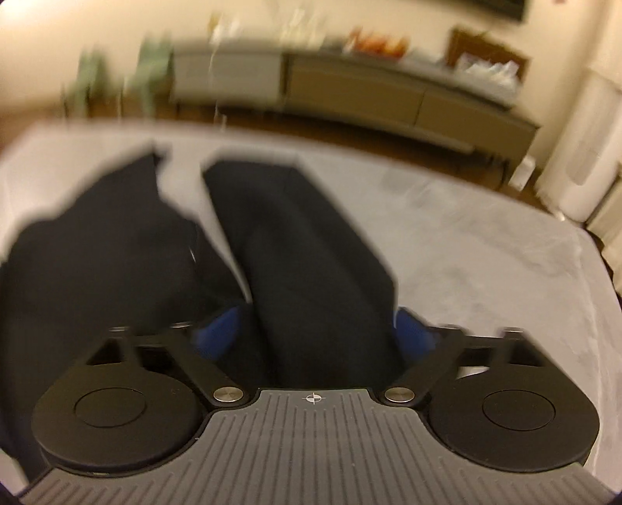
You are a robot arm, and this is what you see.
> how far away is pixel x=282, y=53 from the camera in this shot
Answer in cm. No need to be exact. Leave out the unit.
101
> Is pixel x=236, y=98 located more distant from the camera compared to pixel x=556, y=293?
Yes
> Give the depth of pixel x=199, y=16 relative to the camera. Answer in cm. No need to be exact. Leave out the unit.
115
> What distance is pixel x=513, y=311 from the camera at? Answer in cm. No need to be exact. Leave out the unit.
22
